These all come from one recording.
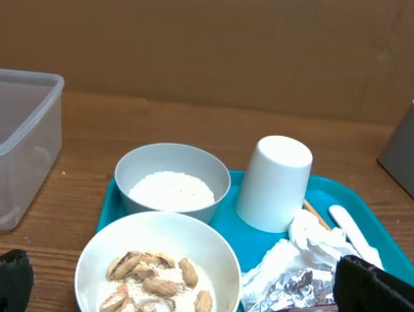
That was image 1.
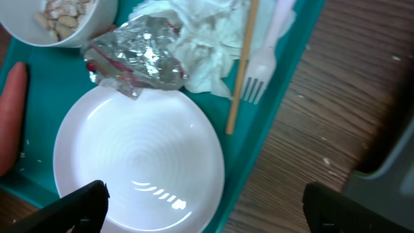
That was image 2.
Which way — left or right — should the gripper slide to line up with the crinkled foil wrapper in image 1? right
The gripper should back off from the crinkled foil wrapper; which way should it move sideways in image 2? right
